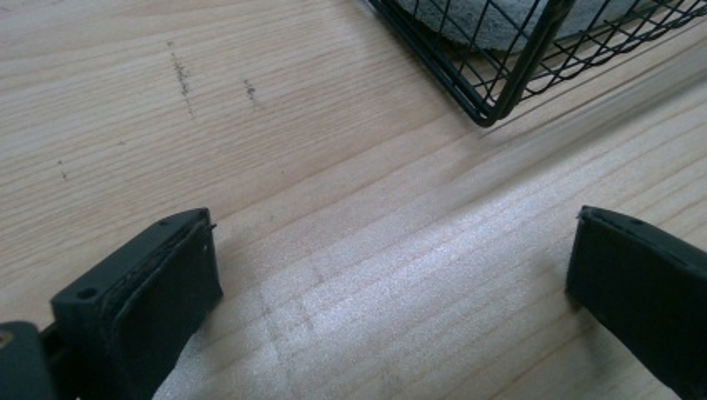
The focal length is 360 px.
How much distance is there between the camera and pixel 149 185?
111 millimetres

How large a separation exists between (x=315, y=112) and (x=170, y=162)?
50 mm

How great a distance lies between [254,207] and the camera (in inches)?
4.25

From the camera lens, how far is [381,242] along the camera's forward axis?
0.337ft

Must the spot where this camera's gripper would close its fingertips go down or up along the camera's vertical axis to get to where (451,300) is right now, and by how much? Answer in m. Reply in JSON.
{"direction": "down", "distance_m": 0.019}

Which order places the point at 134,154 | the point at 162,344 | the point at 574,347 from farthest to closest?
1. the point at 134,154
2. the point at 574,347
3. the point at 162,344

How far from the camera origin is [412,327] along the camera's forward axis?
9.3 cm

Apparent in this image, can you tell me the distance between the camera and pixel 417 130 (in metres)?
0.120

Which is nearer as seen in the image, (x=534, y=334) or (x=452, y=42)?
(x=534, y=334)

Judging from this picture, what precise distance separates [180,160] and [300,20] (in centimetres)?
7.4

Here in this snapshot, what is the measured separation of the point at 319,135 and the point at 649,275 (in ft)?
0.301

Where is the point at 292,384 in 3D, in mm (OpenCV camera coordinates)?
(-15, 44, 87)

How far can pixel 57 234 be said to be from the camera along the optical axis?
104 mm

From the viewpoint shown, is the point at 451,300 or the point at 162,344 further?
the point at 451,300

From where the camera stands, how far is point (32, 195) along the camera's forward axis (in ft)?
0.361

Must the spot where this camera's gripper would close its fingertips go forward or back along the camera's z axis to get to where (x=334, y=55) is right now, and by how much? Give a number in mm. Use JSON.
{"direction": "forward", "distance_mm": 22}

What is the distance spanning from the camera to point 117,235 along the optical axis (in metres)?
0.104

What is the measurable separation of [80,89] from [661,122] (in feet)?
0.664

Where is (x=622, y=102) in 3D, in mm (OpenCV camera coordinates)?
(94, -34, 125)

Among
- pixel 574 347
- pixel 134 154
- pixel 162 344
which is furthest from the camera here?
pixel 134 154

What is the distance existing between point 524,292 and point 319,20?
12.3 cm

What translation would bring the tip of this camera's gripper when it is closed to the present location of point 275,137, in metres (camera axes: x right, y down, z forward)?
(-0.035, -0.028, 0.006)

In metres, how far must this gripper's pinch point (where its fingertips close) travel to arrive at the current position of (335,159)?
0.026

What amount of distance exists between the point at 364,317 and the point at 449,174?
51 mm

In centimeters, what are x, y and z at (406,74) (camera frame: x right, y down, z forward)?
(1.9, -4.6, 13.1)

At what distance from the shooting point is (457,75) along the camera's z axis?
0.381ft

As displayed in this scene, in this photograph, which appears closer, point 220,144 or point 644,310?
point 644,310
